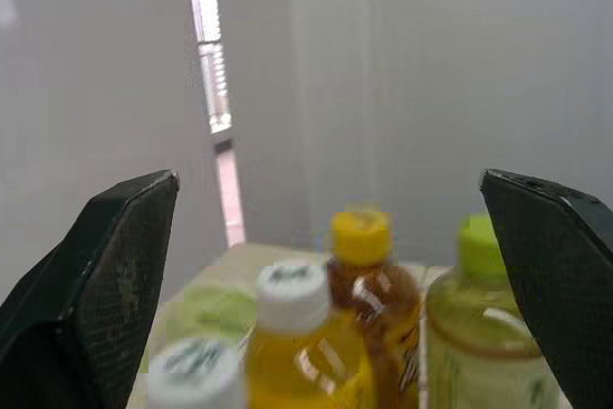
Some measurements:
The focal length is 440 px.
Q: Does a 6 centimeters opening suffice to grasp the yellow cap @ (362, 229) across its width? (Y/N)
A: Y
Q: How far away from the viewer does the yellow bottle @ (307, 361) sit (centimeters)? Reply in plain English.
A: Roughly 17.4 centimeters from the viewpoint.
